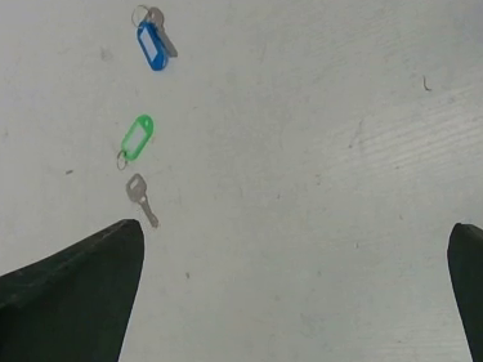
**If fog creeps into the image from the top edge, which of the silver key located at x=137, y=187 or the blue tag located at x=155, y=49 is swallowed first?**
the blue tag

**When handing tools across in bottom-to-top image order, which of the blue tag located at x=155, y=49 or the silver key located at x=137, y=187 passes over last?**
the blue tag

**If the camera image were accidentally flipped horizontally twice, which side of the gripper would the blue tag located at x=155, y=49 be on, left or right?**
left

